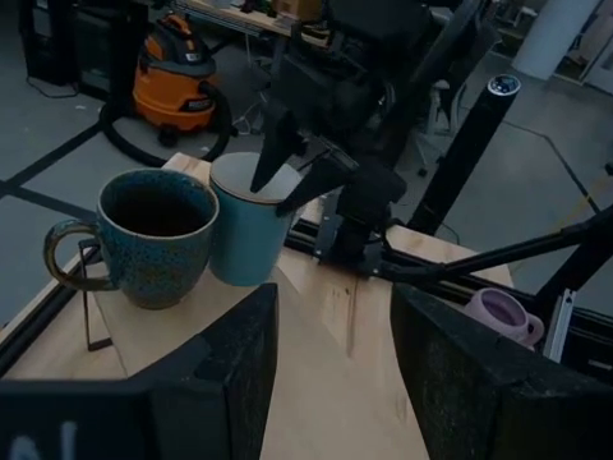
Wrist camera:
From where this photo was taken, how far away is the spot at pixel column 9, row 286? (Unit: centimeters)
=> I'd say 147.6 centimeters.
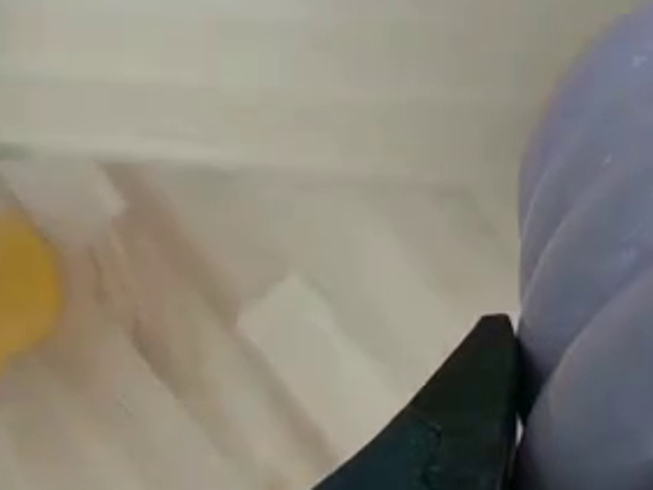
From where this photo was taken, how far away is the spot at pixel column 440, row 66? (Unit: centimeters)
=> I'd say 21.3 centimeters.
